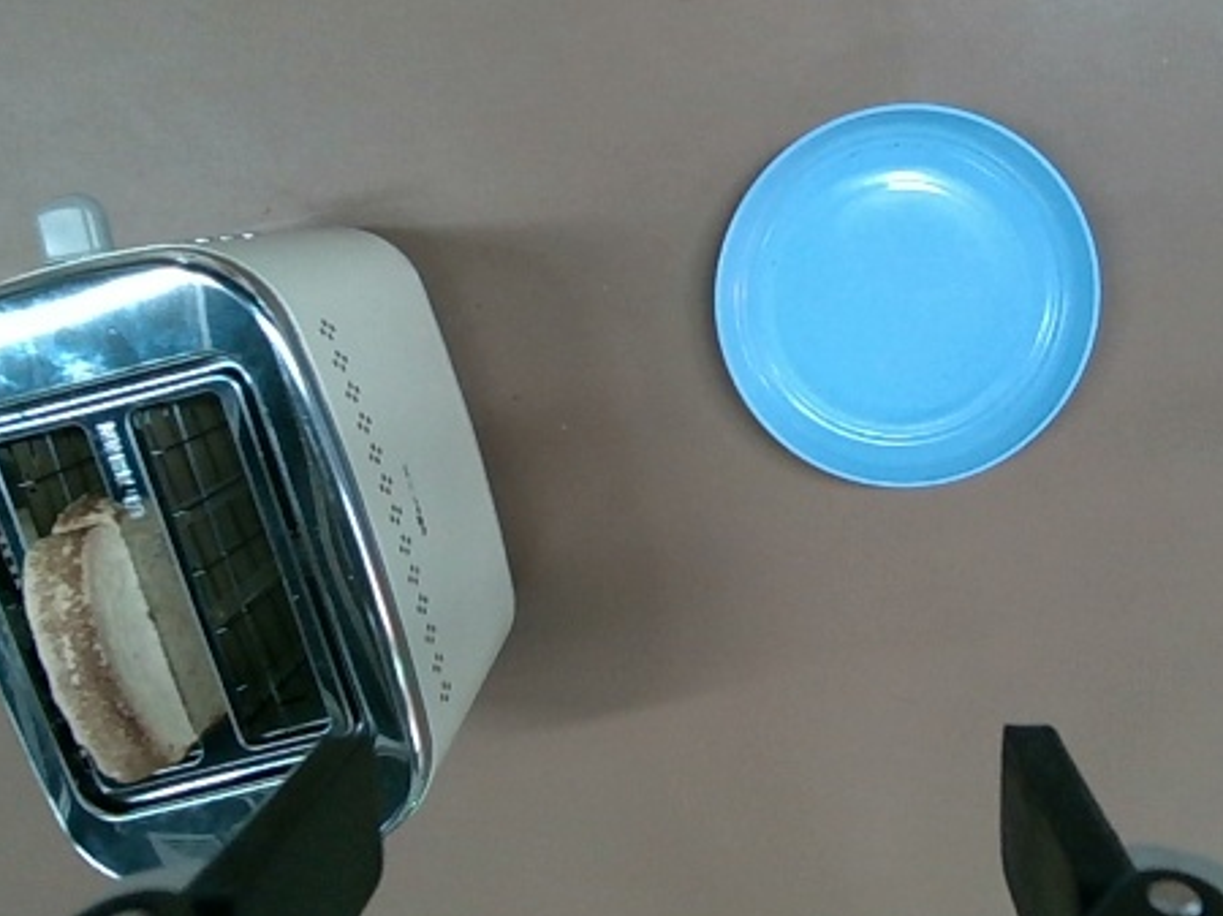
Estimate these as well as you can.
- If the blue plate seen at (909,267) were knocked straight sideways toward the farther of the photo's left and right edges, which edge would it head for, right or left?
= left
- To centre the blue plate seen at (909,267) by extending the frame, which side should I extend, right or left?
= right
- Which border of the frame, left or right, lies nearest the toaster?
= left
